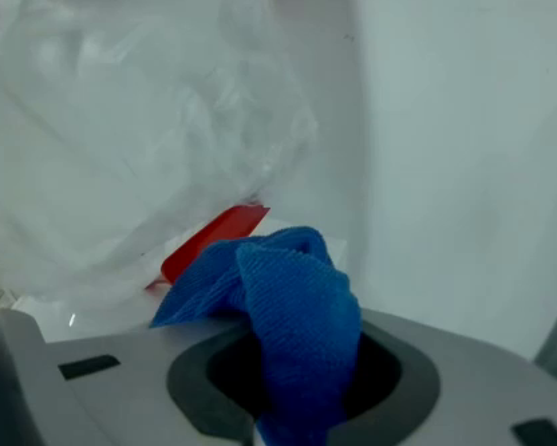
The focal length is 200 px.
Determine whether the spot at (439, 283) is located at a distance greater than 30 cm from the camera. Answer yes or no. no
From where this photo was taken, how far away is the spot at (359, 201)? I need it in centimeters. It's about 18.5 cm away.
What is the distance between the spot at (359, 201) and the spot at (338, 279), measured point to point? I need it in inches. Around 5.2 in.
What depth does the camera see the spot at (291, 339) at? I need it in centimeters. Roughly 6.7 cm.
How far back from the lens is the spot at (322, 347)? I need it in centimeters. It's roughly 6.5 cm from the lens.
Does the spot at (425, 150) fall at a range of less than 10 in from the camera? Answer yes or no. yes
